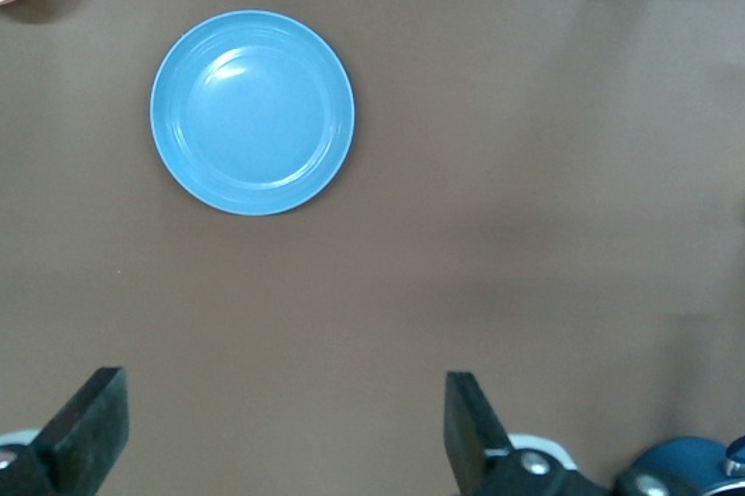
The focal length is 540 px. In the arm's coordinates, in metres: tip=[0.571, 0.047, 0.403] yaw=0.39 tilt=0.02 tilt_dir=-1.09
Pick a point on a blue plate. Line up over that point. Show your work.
Blue plate: at (254, 104)
Where the gripper would land: (311, 196)
Offset right in the image: about -0.057 m
Offset up in the image: about 0.093 m
Image right, in the arm's axes = (cos(yaw), sin(yaw)) = (cos(0.39), sin(0.39)) = (0.925, 0.380)
Image up, in the arm's axes = (-sin(yaw), cos(yaw)) = (-0.380, 0.925)
Move = offset right * image right + offset up * image up = -0.057 * (0.925, 0.380) + 0.093 * (-0.380, 0.925) = (-0.088, 0.064) m
New position = tip + move = (0.571, 0.047) + (-0.088, 0.064) = (0.483, 0.111) m
Length of the move = sqrt((-0.088)^2 + 0.064^2) = 0.109 m
Lined up already (within 0.02 m)? 0.109 >= 0.02, so no
